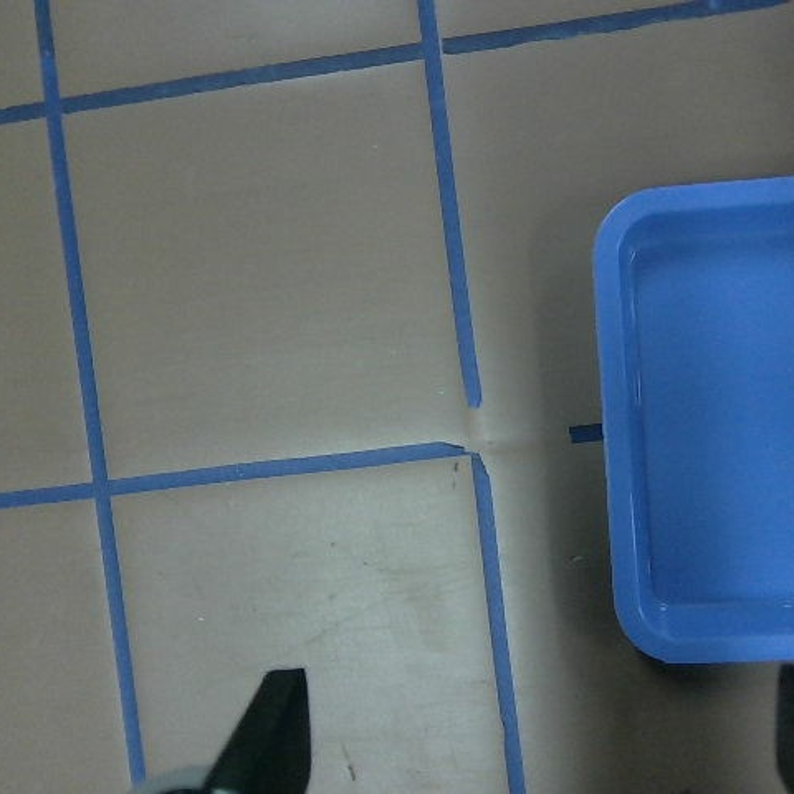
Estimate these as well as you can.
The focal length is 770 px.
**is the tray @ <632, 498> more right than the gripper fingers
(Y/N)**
Y

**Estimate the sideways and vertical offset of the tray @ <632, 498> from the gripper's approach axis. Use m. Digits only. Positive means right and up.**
0.069, -0.027

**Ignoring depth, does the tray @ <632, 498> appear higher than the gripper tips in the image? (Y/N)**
Y

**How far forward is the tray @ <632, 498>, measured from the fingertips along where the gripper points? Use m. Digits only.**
0.268

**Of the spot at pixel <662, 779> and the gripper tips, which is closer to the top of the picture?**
the gripper tips

